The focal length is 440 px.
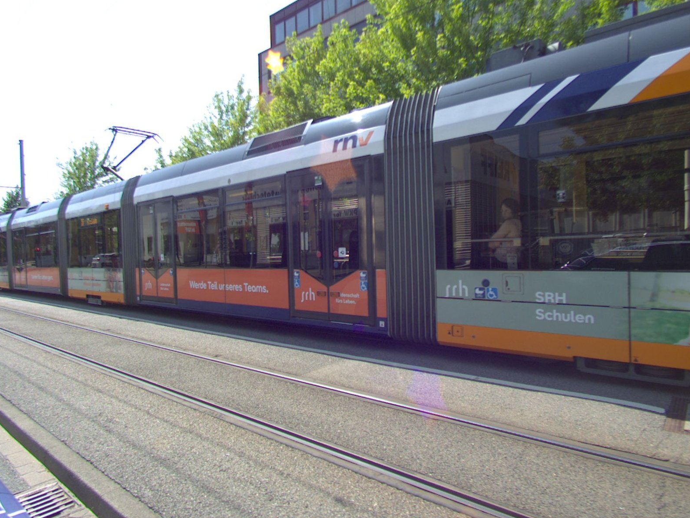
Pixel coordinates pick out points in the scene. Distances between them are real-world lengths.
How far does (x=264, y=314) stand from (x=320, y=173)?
2433 millimetres

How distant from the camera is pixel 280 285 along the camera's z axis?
269 inches

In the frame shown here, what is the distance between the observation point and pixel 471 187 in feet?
16.1

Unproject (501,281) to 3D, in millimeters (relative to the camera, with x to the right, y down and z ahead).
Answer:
(1650, 231, 4677)

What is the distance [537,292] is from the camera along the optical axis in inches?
176

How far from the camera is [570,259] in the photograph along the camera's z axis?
4.37 meters

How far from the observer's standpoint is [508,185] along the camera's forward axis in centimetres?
456

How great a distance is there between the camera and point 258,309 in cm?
725

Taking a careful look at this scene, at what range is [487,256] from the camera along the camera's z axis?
4.86m

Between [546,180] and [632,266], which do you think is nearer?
[632,266]

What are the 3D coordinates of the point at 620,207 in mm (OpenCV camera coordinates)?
(3662, -672, 5953)

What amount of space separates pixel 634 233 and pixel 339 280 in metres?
3.43

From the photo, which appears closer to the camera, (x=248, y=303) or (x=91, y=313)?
(x=248, y=303)

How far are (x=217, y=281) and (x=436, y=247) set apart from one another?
174 inches

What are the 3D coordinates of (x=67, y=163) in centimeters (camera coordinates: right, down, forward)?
(-2311, -767, 3533)

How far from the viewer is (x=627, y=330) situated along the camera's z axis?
401cm

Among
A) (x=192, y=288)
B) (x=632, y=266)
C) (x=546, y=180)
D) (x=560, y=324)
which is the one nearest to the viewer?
(x=632, y=266)

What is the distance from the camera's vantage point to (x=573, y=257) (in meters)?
4.30

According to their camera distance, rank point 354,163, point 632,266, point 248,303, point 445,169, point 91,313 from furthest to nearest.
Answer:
1. point 91,313
2. point 248,303
3. point 354,163
4. point 445,169
5. point 632,266

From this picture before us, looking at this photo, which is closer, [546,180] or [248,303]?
[546,180]

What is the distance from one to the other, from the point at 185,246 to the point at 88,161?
34588mm

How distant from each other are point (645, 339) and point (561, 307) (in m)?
0.70

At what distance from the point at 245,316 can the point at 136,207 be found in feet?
15.0
